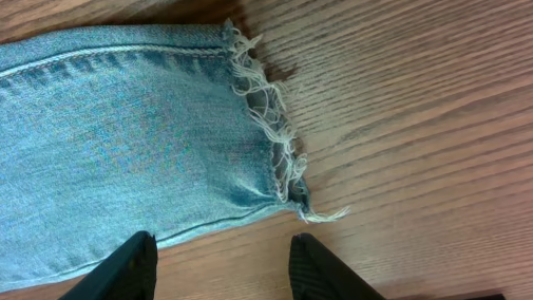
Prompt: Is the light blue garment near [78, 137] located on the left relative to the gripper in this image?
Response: yes

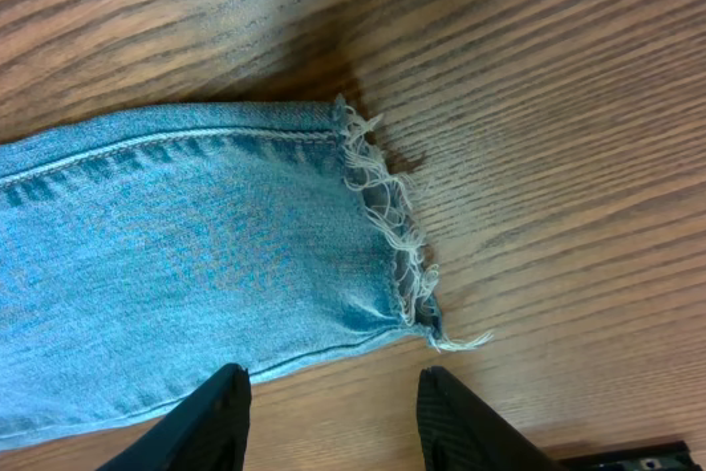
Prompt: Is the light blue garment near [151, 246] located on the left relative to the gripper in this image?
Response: yes

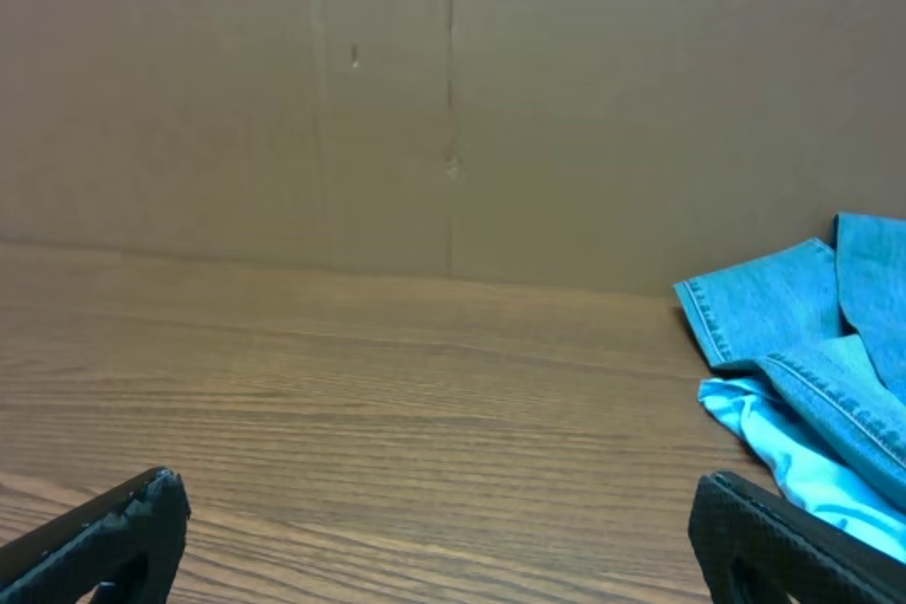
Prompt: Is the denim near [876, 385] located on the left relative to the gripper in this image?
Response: no

